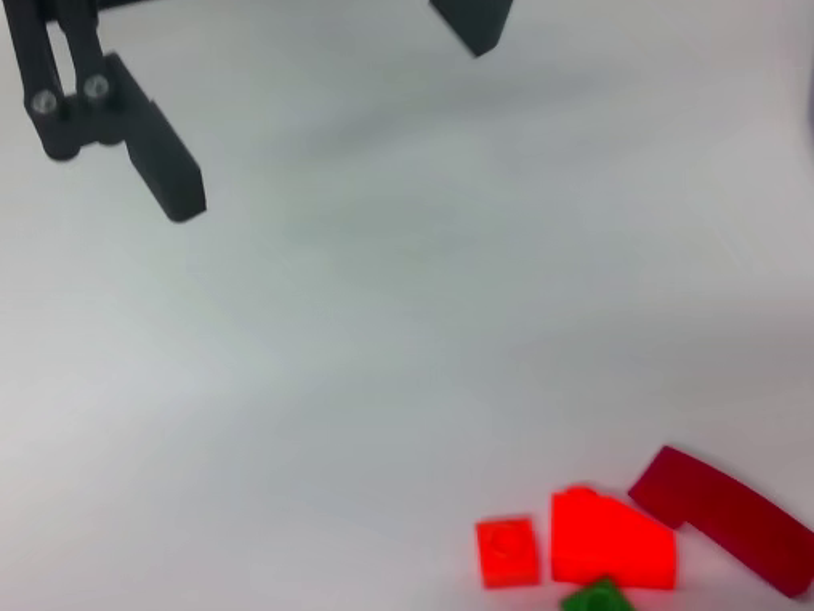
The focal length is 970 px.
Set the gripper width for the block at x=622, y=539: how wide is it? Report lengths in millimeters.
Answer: 21 mm
